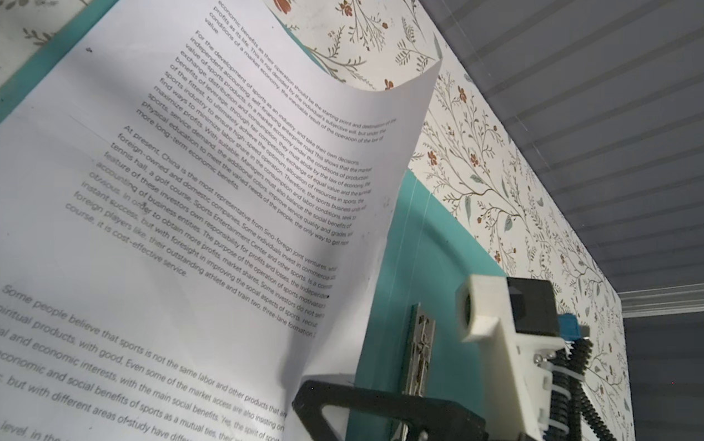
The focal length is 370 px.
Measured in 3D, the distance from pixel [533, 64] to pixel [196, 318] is 505 millimetres.
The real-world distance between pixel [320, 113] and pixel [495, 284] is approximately 162 millimetres.
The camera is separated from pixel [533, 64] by 506 millimetres.
